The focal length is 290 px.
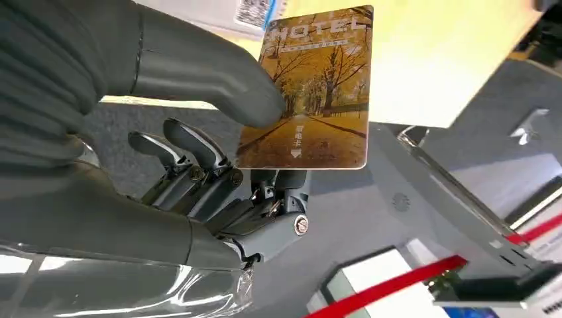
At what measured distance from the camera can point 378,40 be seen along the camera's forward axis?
0.967 feet

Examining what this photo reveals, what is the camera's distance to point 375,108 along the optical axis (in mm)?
364
